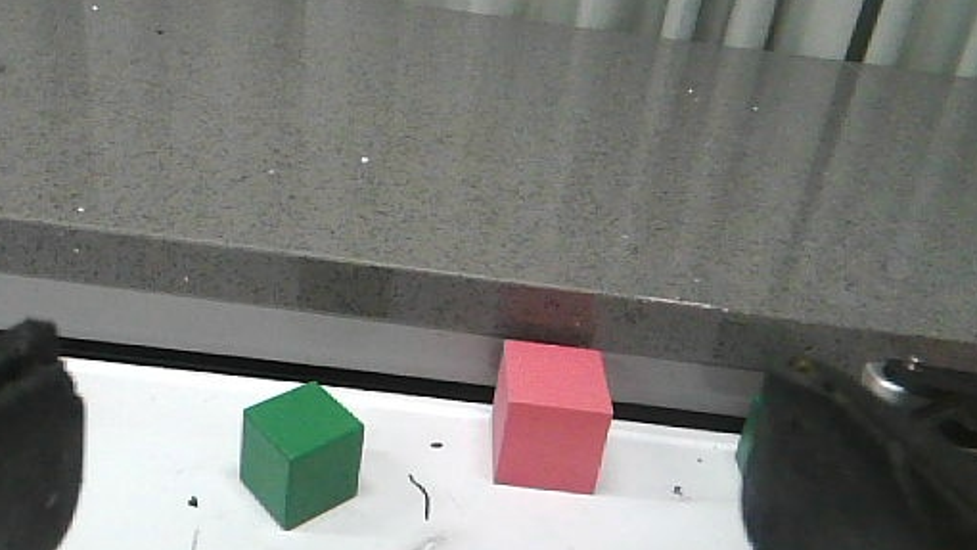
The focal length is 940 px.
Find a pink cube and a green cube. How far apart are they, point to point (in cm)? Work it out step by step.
Pink cube: pixel (554, 401), depth ≈ 52.6 cm
Green cube: pixel (303, 439), depth ≈ 49.0 cm
Difference across the image ≈ 13.6 cm
Depth difference = 52.6 - 49.0 = 3.6 cm
Distance = √(difference across the image² + depth difference²) = √(13.6² + 3.6²) = 14.1 cm
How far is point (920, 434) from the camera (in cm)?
8.0
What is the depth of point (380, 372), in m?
0.614
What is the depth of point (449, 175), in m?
0.700
